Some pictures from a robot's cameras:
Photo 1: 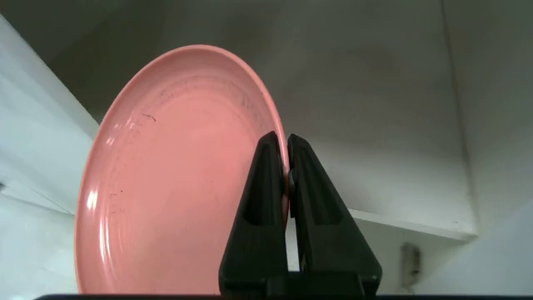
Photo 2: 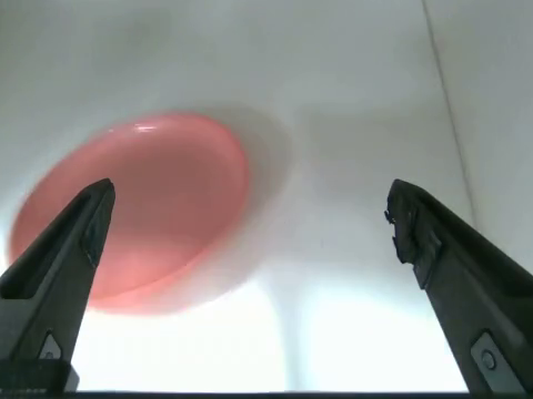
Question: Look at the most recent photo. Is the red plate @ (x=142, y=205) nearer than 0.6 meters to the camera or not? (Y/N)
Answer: Y

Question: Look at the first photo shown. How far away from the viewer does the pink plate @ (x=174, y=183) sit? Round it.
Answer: Maybe 0.16 meters.

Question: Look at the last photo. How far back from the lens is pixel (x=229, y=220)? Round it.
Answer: I'd estimate 0.23 meters.

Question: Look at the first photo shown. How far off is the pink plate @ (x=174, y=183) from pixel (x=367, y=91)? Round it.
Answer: Somewhere around 0.27 meters.

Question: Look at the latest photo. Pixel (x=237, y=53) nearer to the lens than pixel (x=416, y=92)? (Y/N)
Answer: N

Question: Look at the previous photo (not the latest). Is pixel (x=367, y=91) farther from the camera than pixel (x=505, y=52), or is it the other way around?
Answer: Looks like pixel (x=367, y=91).

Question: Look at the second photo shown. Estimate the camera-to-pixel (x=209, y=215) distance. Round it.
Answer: That's 0.24 meters.

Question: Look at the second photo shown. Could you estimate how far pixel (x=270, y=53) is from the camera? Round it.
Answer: Pixel (x=270, y=53) sits about 0.34 meters away.

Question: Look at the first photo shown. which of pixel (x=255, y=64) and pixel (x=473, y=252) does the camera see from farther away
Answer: Pixel (x=255, y=64), I'd say.

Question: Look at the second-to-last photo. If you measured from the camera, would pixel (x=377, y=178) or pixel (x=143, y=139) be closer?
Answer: Looks like pixel (x=143, y=139).

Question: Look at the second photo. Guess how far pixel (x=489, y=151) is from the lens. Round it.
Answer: Pixel (x=489, y=151) sits about 0.23 meters away.

